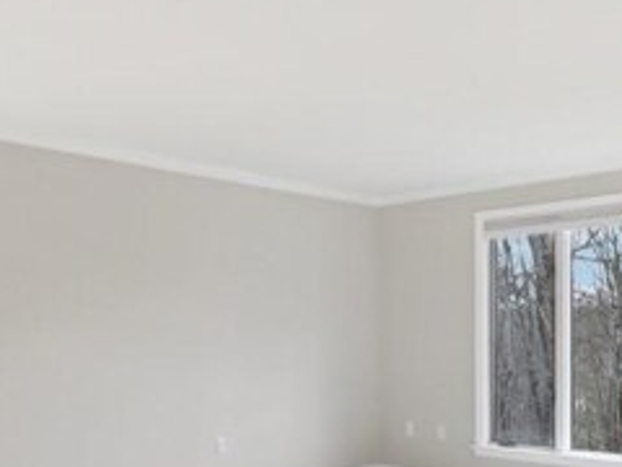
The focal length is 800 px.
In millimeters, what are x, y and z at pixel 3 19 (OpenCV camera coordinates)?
(-1281, -879, 3285)

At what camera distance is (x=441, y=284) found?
7168mm

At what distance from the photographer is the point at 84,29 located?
342 cm

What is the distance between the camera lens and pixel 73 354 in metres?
5.13

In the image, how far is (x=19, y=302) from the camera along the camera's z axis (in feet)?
16.0

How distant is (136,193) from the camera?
18.6ft

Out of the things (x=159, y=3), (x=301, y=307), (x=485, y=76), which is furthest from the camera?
(x=301, y=307)

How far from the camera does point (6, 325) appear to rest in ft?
15.8

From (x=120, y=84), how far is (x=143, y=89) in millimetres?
143

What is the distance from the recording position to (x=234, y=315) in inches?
247

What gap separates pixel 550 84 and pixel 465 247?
285 centimetres

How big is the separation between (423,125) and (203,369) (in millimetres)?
2430

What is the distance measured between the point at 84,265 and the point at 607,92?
11.0 ft

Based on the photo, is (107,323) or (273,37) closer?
(273,37)

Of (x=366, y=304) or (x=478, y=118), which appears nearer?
(x=478, y=118)

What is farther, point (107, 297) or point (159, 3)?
point (107, 297)

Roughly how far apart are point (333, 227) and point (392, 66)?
331 centimetres

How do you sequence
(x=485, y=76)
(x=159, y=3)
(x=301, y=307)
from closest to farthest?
(x=159, y=3) → (x=485, y=76) → (x=301, y=307)

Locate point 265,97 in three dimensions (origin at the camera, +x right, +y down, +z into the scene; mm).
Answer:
(-265, -734, 4449)

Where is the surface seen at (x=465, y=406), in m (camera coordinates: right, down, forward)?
(1.30, 1.49, 6.86)

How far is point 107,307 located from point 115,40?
235 cm

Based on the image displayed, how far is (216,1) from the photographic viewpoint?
3.18 meters

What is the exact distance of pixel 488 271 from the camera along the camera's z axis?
22.8 ft
